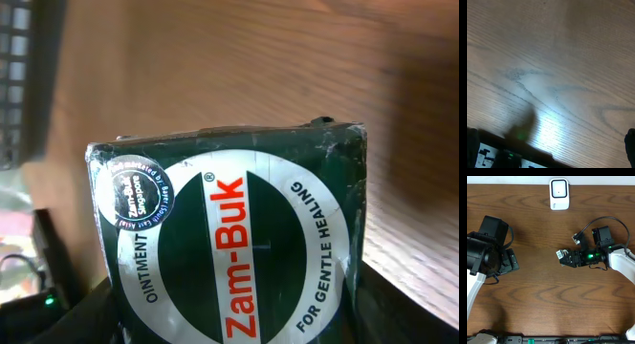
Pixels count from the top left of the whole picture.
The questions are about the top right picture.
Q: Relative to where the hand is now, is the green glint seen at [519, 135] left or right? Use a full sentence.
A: In the photo, the green glint seen at [519, 135] is found to the left of the gripper.
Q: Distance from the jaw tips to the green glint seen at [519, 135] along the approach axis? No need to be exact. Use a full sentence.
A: In the pointing direction, the distance still to close between the jaws and the green glint seen at [519, 135] is 21 cm.
